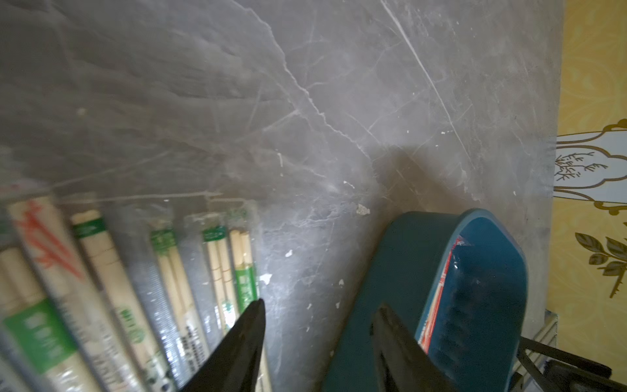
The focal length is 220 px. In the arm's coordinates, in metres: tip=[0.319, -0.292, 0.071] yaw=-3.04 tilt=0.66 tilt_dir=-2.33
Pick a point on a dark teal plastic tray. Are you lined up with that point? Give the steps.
Dark teal plastic tray: pixel (473, 347)
Spot straight below the gripper: (269, 267)
Offset right in the picture: about 0.206 m
Offset up in the picture: about -0.109 m
Picture right, in the arm's axes = (cos(yaw), sin(yaw)) = (cos(-3.04), sin(-3.04)) = (-0.995, -0.101)
Picture up, in the arm's axes = (-sin(yaw), cos(yaw)) = (0.101, -0.995)
Move = offset right * picture right + offset up * picture up = 0.206 * (-0.995, -0.101) + (-0.109) * (0.101, -0.995) = (-0.216, 0.088) m
New position = tip + move = (0.319, -0.292) + (-0.216, 0.088) = (0.103, -0.204) m
Distance to move = sqrt((-0.216)^2 + 0.088^2) = 0.233 m
Lined up (within 0.02 m)? 0.233 >= 0.02, so no
